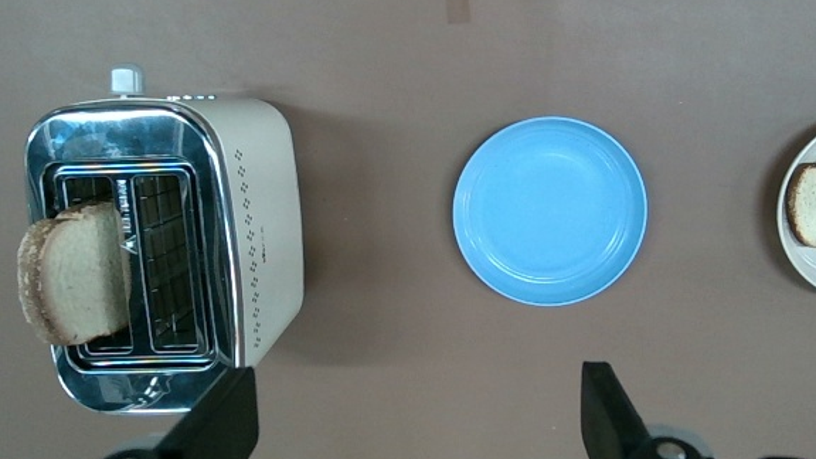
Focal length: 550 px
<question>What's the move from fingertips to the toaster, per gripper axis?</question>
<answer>Relative to the jaws and in their own frame, the toaster is 0.182 meters left, 0.041 meters up and 0.242 meters forward.</answer>
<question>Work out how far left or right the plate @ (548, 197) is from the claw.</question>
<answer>Compared with the fingertips, the plate @ (548, 197) sits off to the side by 0.105 meters right.</answer>
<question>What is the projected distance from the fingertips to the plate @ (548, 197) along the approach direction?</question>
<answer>Ignoring sideways offset, the plate @ (548, 197) is ahead of the fingertips along the gripper's pointing direction by 0.413 meters.</answer>
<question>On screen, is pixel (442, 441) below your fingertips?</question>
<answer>Yes.</answer>
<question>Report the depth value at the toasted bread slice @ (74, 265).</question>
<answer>Looking through the camera, the toasted bread slice @ (74, 265) is about 0.392 meters away.</answer>
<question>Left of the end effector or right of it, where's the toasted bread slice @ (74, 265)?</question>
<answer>Compared with the jaws, the toasted bread slice @ (74, 265) is off to the left.</answer>
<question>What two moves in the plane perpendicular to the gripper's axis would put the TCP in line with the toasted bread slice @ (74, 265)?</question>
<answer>The in-plane displacement from the gripper axis to the toasted bread slice @ (74, 265) amounts to 0.266 meters left and 0.027 meters down.</answer>
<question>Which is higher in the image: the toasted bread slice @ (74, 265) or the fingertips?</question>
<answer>In the image, the toasted bread slice @ (74, 265) appears higher than the fingertips.</answer>
